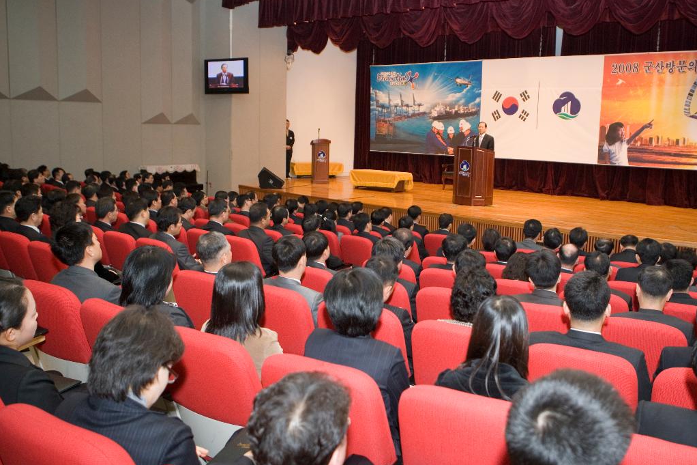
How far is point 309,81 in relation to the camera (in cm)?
1393

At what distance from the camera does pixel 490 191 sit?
924cm

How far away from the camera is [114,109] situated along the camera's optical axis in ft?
35.5

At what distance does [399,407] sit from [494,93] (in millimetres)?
10970

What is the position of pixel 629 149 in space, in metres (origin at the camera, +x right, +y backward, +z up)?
(5.08, -10.16, 1.50)

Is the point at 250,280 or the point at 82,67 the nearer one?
the point at 250,280

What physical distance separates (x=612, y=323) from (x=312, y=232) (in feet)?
6.64

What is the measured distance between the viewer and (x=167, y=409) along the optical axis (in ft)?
7.58

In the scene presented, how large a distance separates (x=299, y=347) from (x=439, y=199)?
765cm

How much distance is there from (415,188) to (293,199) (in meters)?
3.03

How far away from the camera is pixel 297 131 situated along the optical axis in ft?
45.8

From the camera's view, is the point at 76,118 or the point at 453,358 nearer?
the point at 453,358

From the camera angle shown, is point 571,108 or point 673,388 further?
point 571,108

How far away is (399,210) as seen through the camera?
884 centimetres

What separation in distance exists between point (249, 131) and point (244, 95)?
0.72 m

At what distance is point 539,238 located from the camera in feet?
24.8

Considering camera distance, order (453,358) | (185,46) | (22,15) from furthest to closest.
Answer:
1. (185,46)
2. (22,15)
3. (453,358)

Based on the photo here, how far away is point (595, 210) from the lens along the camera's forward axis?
30.8 ft

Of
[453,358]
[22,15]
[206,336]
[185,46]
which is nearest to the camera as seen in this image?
[206,336]

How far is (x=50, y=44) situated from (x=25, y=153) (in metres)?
1.87

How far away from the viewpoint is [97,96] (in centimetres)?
1057

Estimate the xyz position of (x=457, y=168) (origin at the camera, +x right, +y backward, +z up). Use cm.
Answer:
(175, -914, 101)

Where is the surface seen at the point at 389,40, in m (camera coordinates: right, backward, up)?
(0.71, -9.80, 3.28)
